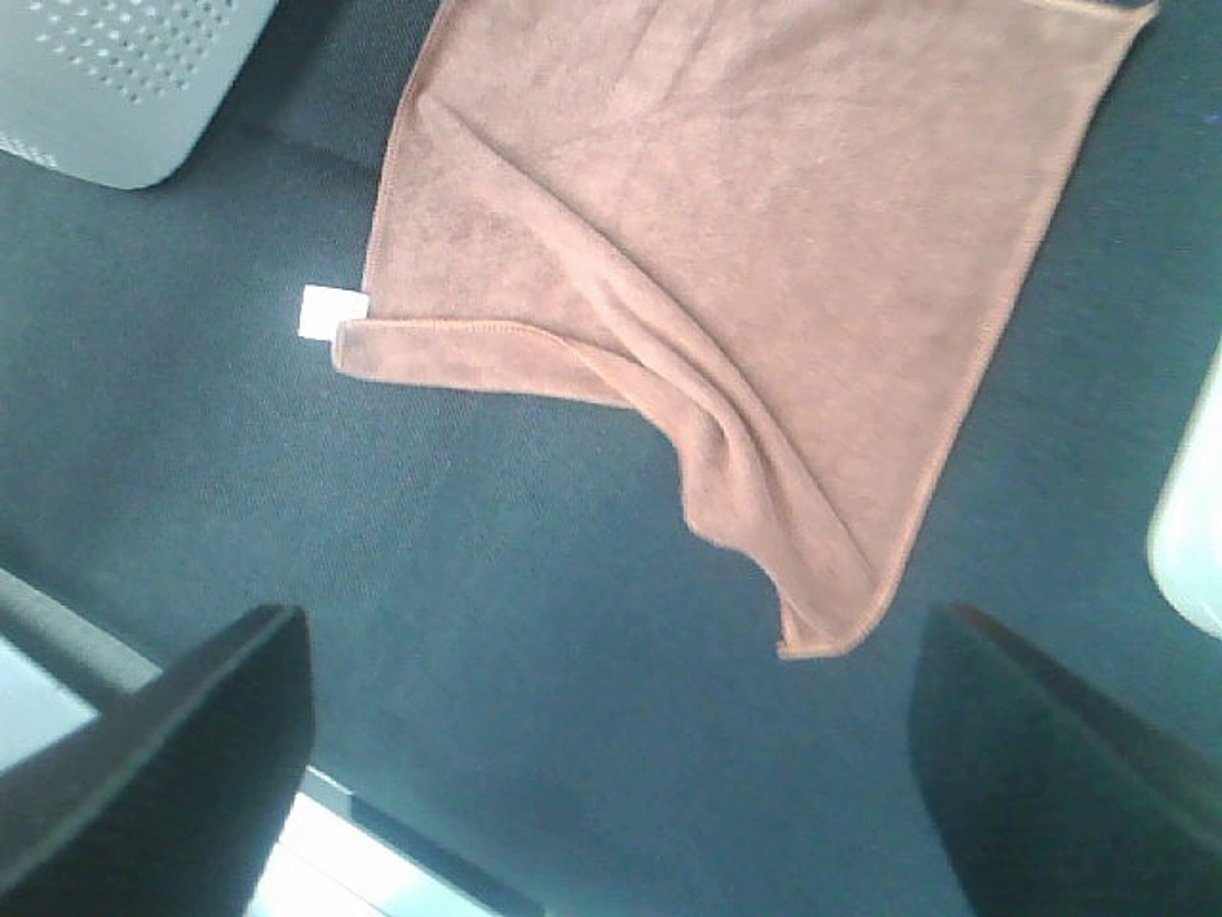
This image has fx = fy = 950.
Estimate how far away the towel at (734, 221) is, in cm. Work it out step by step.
True span ≈ 33.6 cm
Edges: (413, 75), (997, 341)
Span in pixels = √((997 - 413)² + (341 - 75)²) = 642 px
Depth = focal length × true span / span in pixels = 950 × 33.6 / 642 = 49.7 cm
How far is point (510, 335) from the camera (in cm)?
49.0
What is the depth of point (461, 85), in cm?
52.2
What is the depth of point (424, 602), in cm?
47.9
